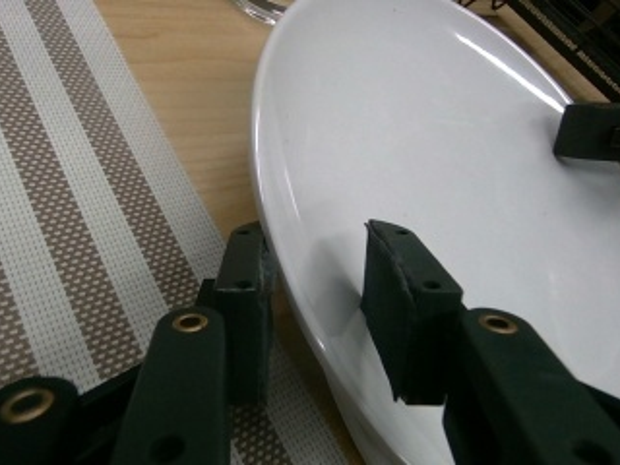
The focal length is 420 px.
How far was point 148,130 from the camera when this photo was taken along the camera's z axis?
14.5 centimetres

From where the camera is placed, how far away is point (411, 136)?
0.560 ft

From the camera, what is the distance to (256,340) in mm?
74

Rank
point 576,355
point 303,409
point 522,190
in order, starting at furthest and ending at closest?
point 522,190 > point 576,355 > point 303,409

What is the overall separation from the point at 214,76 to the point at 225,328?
0.446 ft

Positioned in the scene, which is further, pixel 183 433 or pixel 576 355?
pixel 576 355

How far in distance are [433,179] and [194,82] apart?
103 mm

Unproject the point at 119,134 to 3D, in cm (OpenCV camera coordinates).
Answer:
(-6.5, -3.3, 13.8)

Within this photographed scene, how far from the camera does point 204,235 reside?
13.3 centimetres

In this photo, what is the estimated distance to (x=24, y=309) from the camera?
0.322 feet

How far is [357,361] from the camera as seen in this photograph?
9.1 centimetres

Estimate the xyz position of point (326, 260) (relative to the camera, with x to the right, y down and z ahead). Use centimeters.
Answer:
(0.4, 0.7, 10.4)

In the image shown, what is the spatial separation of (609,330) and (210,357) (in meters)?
0.18

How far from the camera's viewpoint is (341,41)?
167 millimetres

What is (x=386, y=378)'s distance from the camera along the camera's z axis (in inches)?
3.64

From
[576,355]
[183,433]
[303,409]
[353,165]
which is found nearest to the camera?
[183,433]

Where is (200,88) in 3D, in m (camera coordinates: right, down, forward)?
(-0.045, -0.059, 0.169)

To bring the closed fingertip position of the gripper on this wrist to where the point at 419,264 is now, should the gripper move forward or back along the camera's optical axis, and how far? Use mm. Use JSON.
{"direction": "back", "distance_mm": 32}

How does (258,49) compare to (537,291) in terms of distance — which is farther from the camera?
(258,49)

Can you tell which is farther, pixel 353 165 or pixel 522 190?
pixel 522 190

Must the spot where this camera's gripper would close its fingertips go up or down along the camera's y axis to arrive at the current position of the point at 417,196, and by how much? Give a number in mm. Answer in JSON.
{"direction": "up", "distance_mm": 21}

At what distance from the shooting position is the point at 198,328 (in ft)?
0.22

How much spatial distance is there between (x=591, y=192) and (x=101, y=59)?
0.22 m

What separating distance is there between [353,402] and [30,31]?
0.16 meters

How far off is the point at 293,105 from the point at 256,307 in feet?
0.26

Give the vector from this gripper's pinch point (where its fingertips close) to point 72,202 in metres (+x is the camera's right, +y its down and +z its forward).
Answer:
(-0.071, -0.017, 0.004)

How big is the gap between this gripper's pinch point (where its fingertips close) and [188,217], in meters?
0.05
